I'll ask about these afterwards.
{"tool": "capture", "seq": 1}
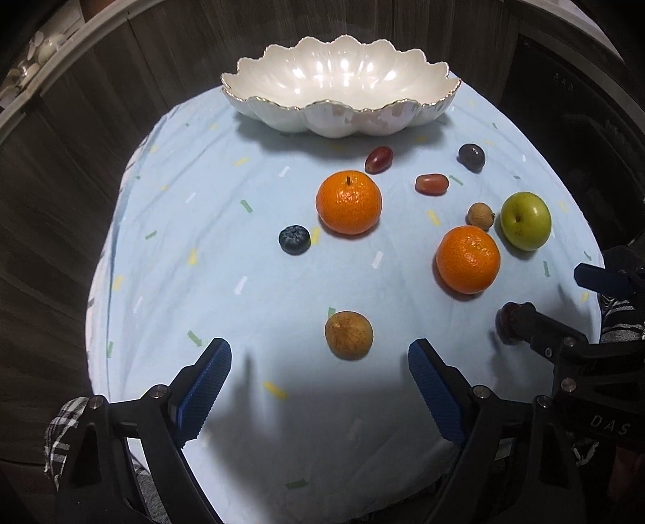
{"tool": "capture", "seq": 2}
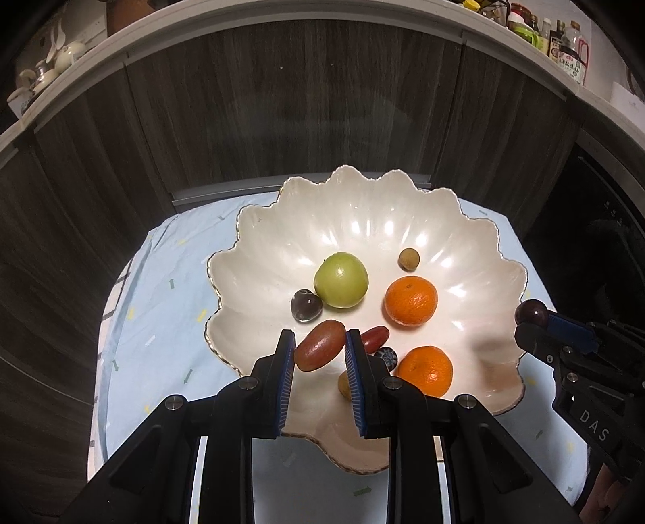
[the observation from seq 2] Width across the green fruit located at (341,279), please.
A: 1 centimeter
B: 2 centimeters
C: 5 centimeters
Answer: C
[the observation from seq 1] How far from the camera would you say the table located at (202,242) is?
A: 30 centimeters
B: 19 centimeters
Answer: B
